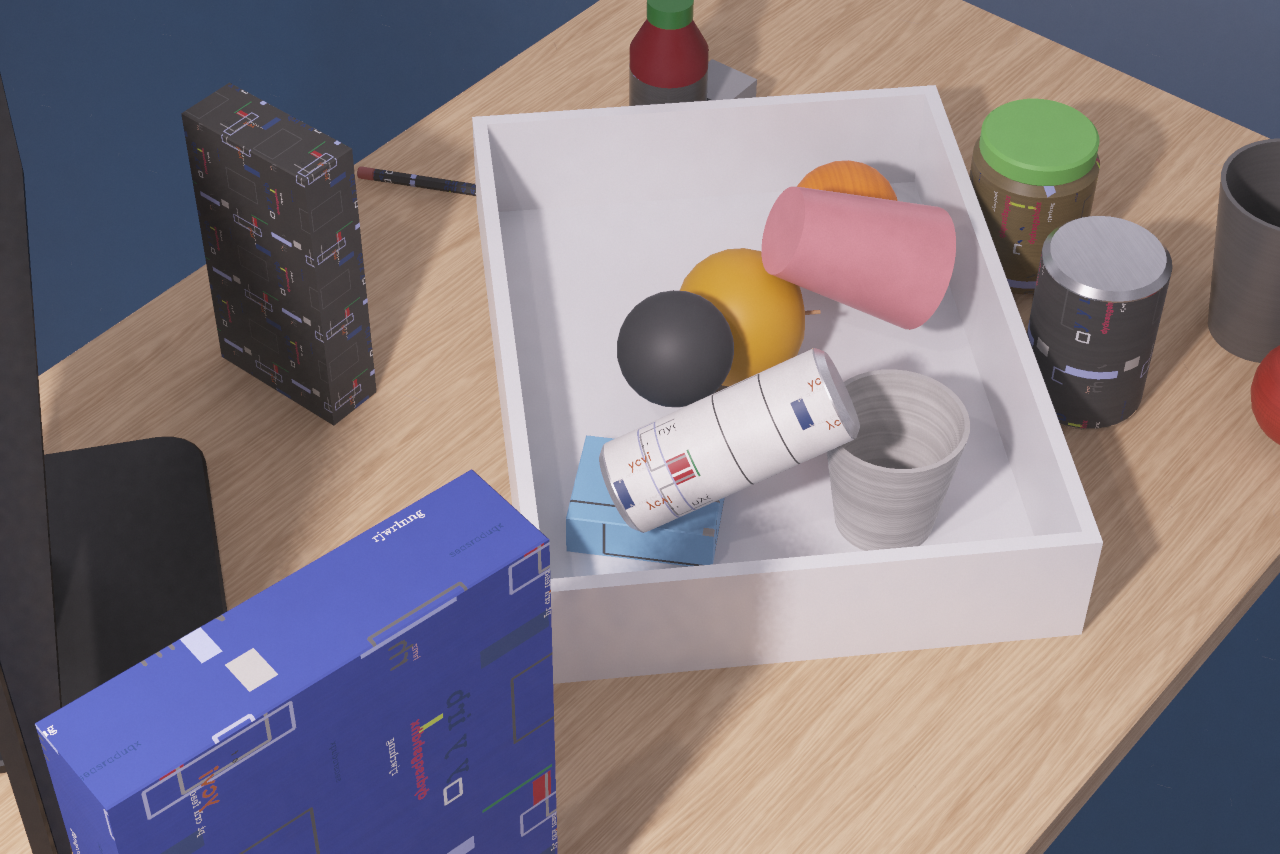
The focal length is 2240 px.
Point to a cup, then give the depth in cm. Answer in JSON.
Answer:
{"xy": [862, 252], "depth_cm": 128.1}

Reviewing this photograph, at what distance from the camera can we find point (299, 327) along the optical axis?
1291 millimetres

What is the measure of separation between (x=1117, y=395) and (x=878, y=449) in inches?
5.92

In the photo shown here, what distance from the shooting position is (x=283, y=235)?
1.245 m

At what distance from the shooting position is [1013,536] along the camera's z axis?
127.1cm

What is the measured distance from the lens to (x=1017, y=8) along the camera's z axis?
3.213 metres

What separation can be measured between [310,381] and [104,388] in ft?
0.438

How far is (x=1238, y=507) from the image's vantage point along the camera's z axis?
1.293 m

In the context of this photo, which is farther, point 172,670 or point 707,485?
point 707,485

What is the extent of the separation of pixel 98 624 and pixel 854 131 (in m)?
0.581

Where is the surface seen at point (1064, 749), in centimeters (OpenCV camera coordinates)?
(22.1, 16.8, 117.0)

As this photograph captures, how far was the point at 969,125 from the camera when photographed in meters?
1.544

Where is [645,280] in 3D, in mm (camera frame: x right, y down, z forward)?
(3, -93, 1422)

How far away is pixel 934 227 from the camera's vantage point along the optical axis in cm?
129.9

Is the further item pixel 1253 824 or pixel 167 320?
pixel 1253 824

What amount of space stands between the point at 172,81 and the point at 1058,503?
6.915ft

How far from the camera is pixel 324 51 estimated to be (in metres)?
3.121

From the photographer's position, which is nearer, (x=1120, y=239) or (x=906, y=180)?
(x=1120, y=239)
